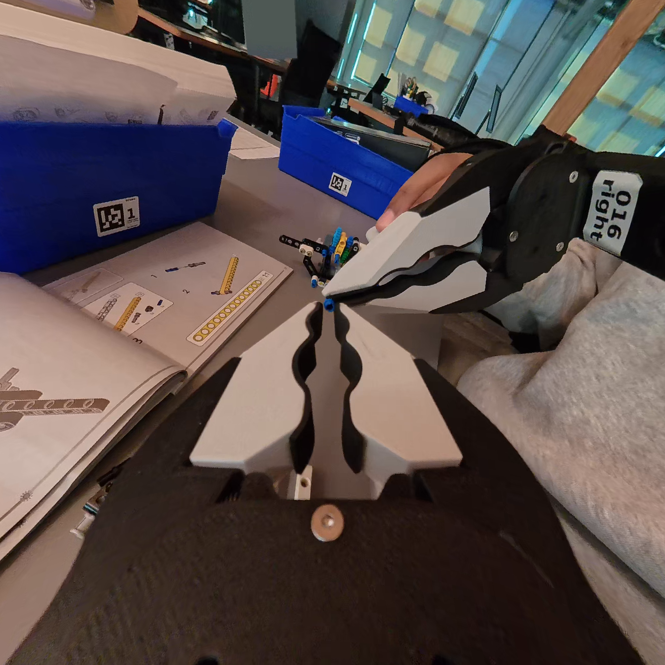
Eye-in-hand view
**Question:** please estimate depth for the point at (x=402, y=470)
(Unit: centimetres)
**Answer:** 6.4 cm, roughly.

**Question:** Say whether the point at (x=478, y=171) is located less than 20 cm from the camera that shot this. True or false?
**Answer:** true

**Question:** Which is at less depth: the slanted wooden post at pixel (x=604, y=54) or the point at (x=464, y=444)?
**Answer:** The nearer one is the point at (x=464, y=444).

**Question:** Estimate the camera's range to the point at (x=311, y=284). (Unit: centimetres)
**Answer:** The point at (x=311, y=284) sits about 32.8 cm away.

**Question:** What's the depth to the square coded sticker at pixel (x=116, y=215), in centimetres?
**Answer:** Looks like 24.0 cm.

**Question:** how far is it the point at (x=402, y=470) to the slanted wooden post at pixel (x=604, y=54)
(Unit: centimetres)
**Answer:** Looks like 313.3 cm.

